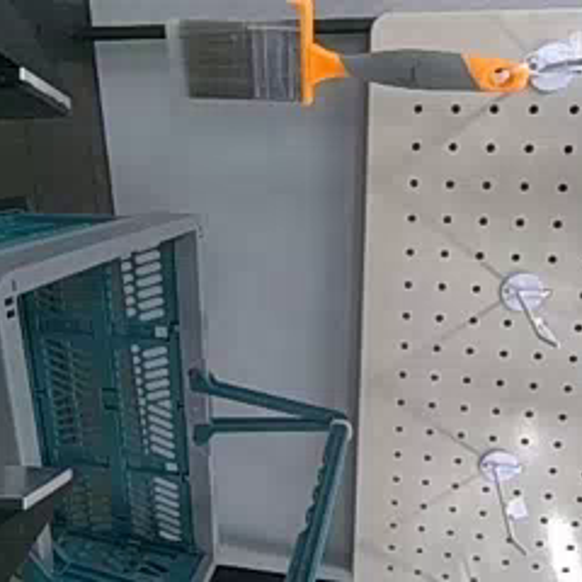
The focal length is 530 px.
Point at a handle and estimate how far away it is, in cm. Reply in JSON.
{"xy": [413, 69], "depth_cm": 33.1}
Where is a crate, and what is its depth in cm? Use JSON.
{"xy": [64, 309], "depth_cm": 40.7}
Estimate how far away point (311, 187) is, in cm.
48.5
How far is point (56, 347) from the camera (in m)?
0.418
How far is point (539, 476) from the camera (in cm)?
49.5
